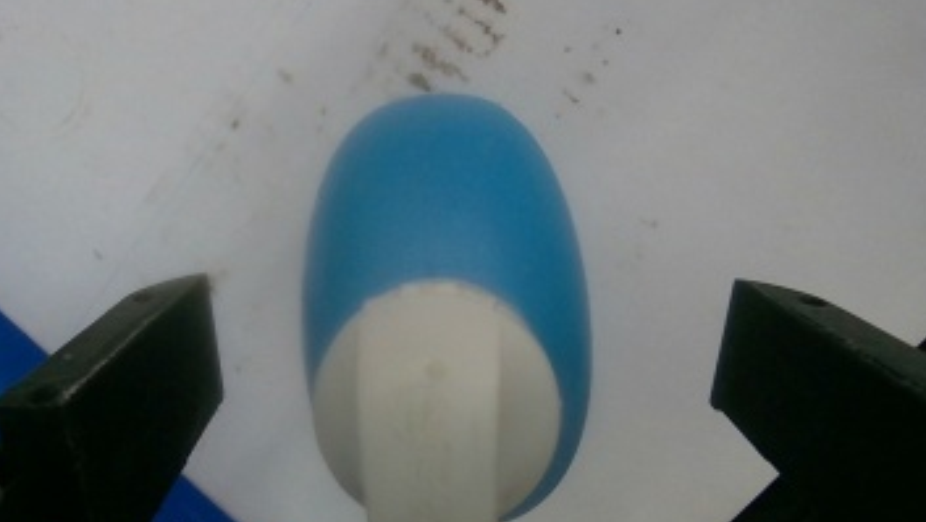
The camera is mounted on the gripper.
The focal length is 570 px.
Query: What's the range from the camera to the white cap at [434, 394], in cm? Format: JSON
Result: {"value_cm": 6.5}
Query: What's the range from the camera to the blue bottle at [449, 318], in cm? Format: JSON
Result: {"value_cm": 7.1}
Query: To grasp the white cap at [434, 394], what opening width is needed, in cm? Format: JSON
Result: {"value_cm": 3.1}
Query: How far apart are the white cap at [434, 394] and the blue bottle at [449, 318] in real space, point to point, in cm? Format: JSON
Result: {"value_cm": 1.0}
